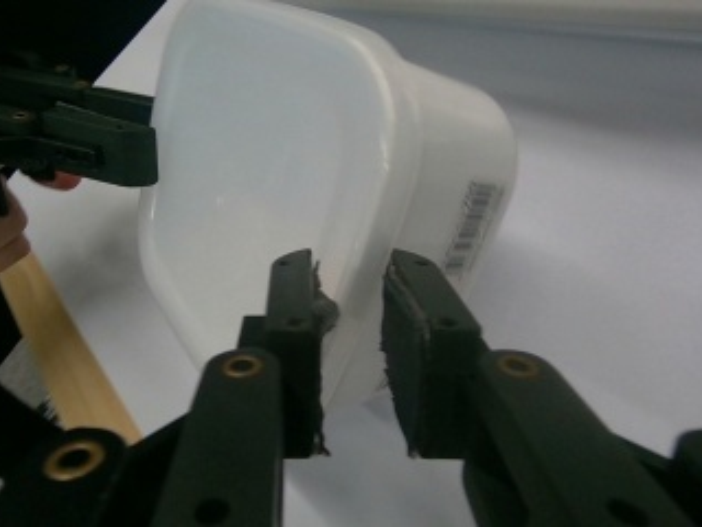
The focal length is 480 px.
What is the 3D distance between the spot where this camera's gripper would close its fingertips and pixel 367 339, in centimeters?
1.7

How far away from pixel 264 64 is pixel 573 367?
13.2cm

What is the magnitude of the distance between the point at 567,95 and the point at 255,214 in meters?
0.144

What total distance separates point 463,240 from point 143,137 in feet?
0.393

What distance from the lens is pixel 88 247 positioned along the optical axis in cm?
30.9

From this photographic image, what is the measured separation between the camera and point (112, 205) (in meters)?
0.321

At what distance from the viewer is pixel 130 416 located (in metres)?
0.224

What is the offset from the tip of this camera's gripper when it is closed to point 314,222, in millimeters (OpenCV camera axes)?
(-8, -16, 3)

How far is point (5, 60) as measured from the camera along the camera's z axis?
0.202 m

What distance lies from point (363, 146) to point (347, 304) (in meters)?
0.034

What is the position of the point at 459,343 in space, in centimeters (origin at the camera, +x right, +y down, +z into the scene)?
(1.7, 1.2, 7.6)

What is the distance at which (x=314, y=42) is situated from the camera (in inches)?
4.46

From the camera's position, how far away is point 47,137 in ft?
0.549

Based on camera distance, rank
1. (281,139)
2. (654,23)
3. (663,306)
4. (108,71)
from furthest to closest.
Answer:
1. (108,71)
2. (654,23)
3. (663,306)
4. (281,139)

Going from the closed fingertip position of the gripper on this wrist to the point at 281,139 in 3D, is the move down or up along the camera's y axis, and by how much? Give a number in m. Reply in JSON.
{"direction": "up", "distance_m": 0.040}

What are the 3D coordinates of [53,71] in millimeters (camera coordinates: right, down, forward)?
(-134, -87, 202)

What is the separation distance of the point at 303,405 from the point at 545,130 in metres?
0.173

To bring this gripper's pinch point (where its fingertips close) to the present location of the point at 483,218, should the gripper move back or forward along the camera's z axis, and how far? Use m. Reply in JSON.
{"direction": "forward", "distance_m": 0.030}

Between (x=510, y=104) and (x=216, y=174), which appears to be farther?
(x=510, y=104)

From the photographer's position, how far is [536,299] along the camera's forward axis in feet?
0.562

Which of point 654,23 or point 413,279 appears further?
point 654,23

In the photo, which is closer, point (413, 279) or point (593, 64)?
point (413, 279)

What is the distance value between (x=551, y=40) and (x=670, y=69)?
5.2 centimetres

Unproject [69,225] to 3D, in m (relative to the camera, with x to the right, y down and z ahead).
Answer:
(-0.208, -0.028, 0.334)

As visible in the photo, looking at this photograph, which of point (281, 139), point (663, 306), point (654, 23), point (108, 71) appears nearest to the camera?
point (281, 139)

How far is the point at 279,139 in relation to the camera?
131mm

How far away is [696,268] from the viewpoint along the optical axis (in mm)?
156
